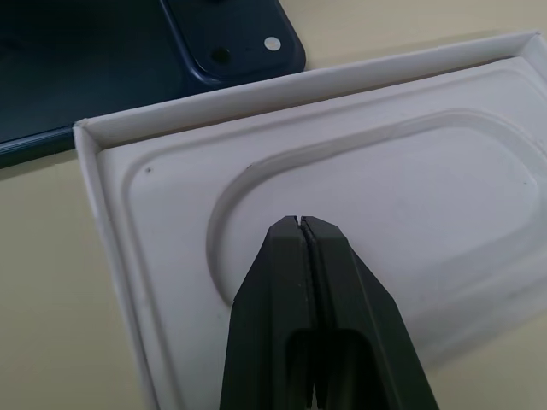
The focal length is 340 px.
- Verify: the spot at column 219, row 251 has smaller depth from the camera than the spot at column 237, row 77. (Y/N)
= Y.
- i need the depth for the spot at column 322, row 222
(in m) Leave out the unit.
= 0.094
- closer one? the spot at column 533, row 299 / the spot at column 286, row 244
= spot at column 286, row 244
